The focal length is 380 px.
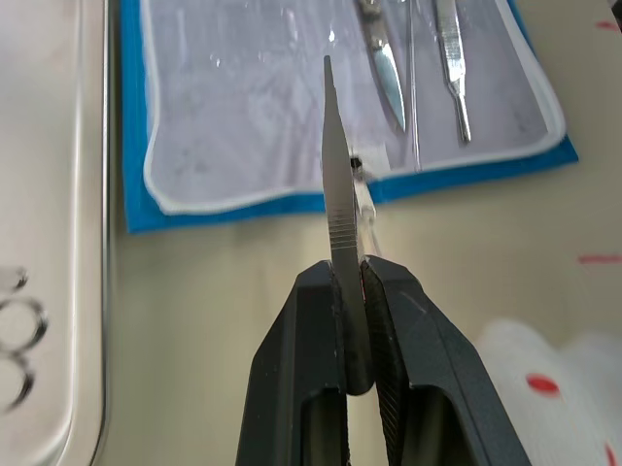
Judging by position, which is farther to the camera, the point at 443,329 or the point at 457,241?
the point at 457,241

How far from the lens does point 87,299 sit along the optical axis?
0.474 feet

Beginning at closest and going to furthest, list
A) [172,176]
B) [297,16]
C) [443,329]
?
[443,329] → [172,176] → [297,16]

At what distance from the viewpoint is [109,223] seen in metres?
0.153

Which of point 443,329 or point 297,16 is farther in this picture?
point 297,16

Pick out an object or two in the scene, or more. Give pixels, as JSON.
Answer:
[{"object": "flat silvery instrument", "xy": [339, 185]}]

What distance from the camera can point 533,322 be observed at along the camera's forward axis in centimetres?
14.3

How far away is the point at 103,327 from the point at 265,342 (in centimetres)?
10.0

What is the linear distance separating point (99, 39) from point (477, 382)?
0.203 m

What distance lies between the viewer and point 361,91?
0.165m

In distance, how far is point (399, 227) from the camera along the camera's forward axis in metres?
0.155

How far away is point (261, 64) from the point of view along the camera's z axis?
16.6 cm

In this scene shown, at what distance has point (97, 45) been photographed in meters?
0.174

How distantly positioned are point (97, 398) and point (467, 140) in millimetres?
171

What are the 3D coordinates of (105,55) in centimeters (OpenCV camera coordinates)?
(-9.3, -8.0, 17.0)

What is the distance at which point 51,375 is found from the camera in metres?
0.140

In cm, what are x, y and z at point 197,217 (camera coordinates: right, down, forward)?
(-4.2, -0.6, 14.2)

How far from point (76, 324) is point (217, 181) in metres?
0.077
